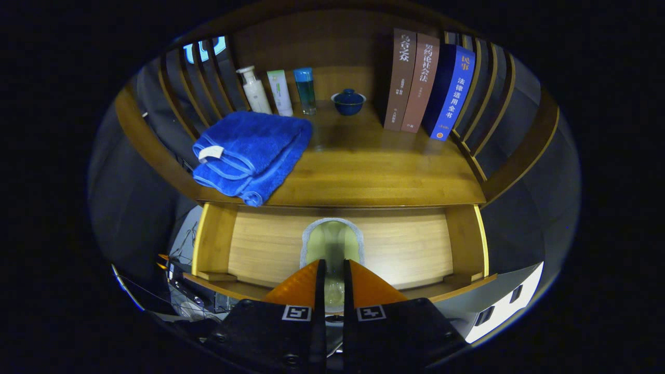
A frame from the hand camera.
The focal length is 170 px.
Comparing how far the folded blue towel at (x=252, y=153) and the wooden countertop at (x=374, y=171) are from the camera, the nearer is the folded blue towel.
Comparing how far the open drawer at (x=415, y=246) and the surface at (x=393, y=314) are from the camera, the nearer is the surface at (x=393, y=314).
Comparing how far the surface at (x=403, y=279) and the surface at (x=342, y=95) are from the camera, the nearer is the surface at (x=403, y=279).
